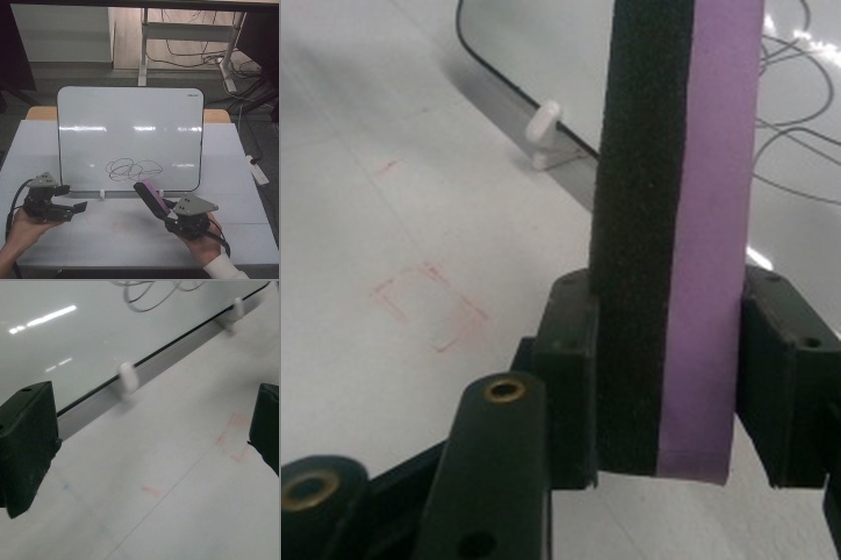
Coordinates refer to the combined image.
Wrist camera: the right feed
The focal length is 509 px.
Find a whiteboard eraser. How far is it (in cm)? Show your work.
Pixel: (674, 220)
Opposite edges: (591, 231), (747, 242)
Size in pixels = √((747 − 591)² + (242 − 231)²) = 156 px
Actual size ≈ 2.8 cm
Depth = focal length × actual size ÷ size in pixels = 509 × 2.8 ÷ 156 = 9.1 cm
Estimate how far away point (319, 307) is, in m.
0.199
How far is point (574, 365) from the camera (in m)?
0.073
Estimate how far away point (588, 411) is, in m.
0.075
